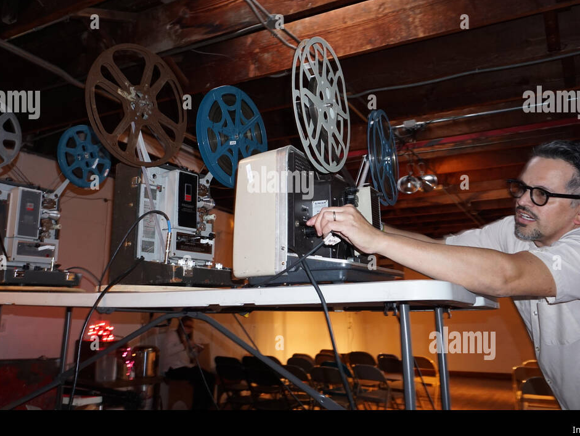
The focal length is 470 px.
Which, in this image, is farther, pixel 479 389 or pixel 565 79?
pixel 479 389

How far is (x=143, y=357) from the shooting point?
4.62 metres

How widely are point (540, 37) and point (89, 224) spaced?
4.85 metres

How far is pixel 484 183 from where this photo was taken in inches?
251

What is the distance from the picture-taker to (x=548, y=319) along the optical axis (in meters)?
1.66

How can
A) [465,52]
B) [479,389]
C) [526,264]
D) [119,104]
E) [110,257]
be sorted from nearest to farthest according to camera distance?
[526,264], [110,257], [465,52], [119,104], [479,389]

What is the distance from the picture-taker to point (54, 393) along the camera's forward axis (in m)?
3.47

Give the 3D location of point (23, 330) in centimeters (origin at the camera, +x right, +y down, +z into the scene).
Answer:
(-268, 113, 474)

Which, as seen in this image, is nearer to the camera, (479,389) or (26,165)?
(26,165)

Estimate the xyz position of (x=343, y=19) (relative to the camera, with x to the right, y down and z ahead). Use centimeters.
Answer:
(38, -141, 337)

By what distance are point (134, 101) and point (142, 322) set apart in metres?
4.46

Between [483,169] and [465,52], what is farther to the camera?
[483,169]

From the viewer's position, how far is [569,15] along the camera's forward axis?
10.9ft

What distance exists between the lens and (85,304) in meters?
1.60

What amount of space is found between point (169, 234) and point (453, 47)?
2707mm

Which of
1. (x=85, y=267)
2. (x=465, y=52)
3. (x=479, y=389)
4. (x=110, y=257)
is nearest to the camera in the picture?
(x=110, y=257)

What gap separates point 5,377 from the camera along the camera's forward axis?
10.1 feet

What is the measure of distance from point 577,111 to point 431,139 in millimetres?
1311

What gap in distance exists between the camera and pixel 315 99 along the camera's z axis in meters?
1.67

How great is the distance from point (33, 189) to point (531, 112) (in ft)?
13.4

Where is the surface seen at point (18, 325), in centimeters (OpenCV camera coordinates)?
(-271, 107, 469)

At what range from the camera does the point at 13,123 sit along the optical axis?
2.88 metres

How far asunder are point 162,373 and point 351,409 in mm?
4854
